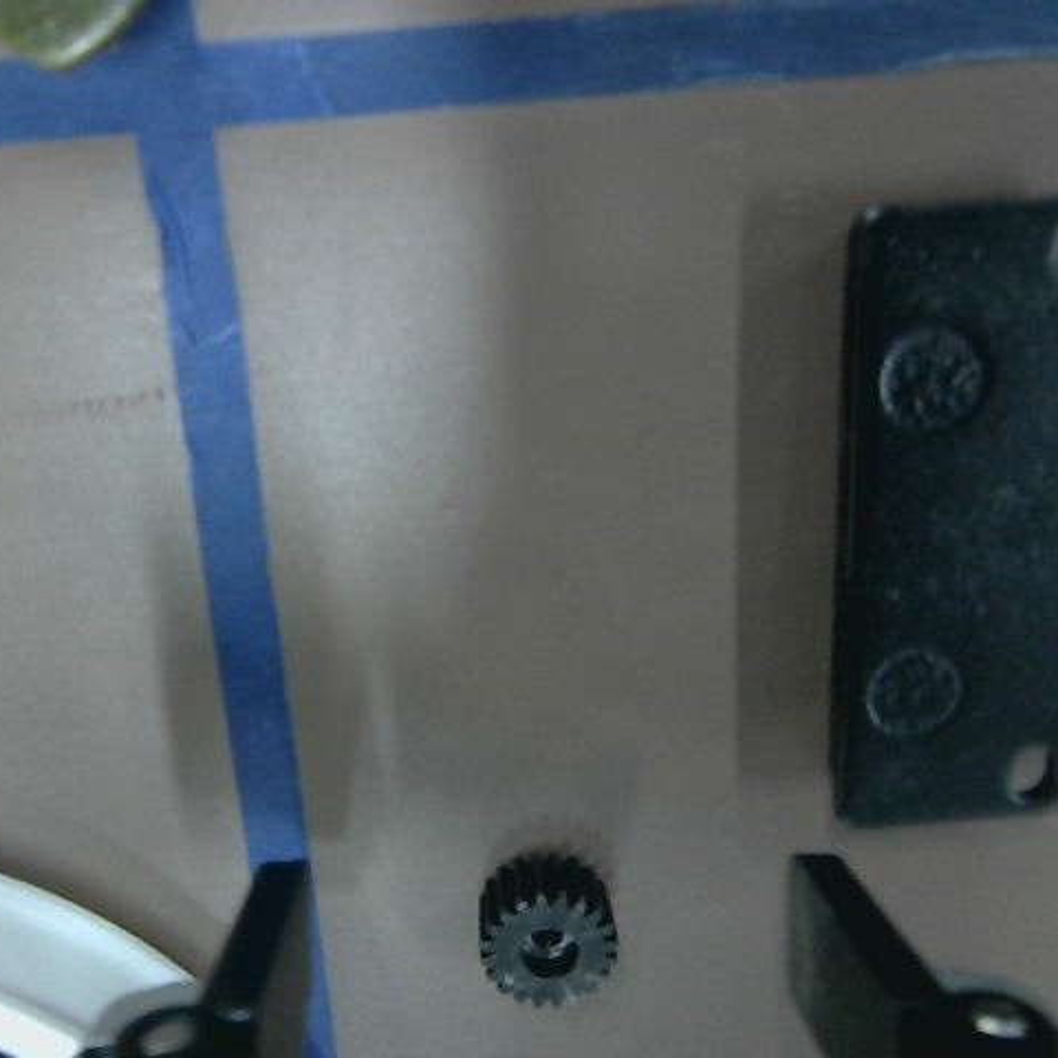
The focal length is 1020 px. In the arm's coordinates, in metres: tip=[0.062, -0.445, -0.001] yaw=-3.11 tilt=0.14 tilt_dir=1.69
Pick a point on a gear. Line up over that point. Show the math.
Gear: at (549, 946)
Where the gripper would land: (546, 899)
Error right in the image ≈ 0.001 m
Error up in the image ≈ -0.008 m
Image right, in the arm's axes = (cos(yaw), sin(yaw)) = (cos(-3.11), sin(-3.11)) = (-1.000, -0.032)
Image up, in the arm's axes = (-sin(yaw), cos(yaw)) = (0.032, -1.000)
Move = error right × image right + error up × image up = 0.001 × (-1.000, -0.032) + (-0.008) × (0.032, -1.000) = (-0.001, 0.008) m
Goal = tip + move = (0.062, -0.445) + (-0.001, 0.008) = (0.061, -0.437) m
Length of the move = √((-0.001)² + 0.008²) = 0.008 m
Lined up before moving (within 0.02 m)? 0.008 < 0.02, so yes
